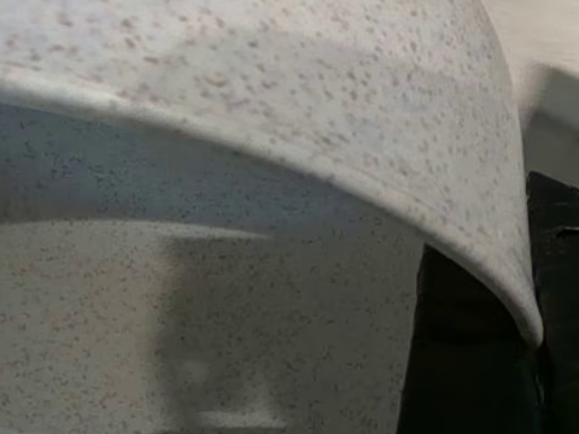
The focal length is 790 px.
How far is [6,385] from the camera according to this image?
0.18 m

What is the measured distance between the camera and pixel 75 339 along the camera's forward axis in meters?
0.18

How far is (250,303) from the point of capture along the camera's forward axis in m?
0.18

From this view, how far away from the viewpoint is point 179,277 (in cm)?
18.6
